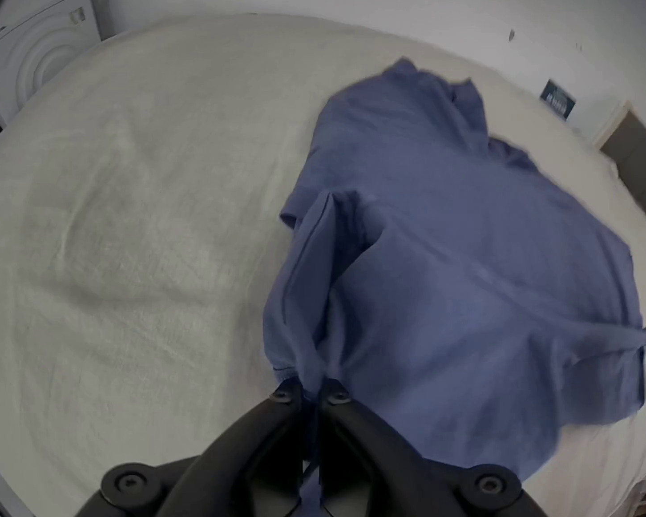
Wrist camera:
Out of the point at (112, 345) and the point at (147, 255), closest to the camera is the point at (112, 345).
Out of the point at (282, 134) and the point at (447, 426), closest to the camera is the point at (447, 426).
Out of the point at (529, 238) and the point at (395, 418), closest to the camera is the point at (395, 418).
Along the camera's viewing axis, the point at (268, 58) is 289 mm out.
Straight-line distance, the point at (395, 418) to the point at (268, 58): 434 mm.
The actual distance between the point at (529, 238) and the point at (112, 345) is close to 342 mm.
